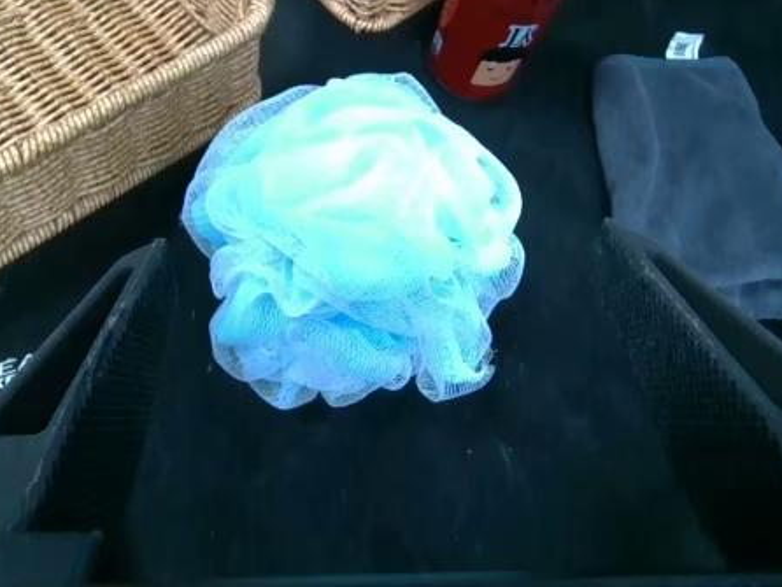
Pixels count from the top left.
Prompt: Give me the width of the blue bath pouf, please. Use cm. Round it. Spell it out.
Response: Thirteen centimetres.

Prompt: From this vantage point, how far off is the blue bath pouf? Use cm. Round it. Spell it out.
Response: Twenty centimetres.

